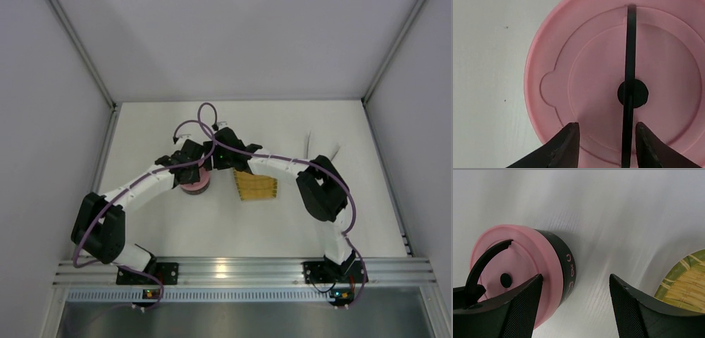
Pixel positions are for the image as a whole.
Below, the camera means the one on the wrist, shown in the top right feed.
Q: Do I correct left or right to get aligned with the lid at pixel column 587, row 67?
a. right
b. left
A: b.
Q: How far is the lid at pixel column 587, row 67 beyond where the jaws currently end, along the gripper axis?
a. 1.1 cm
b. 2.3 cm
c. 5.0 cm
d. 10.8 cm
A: b.
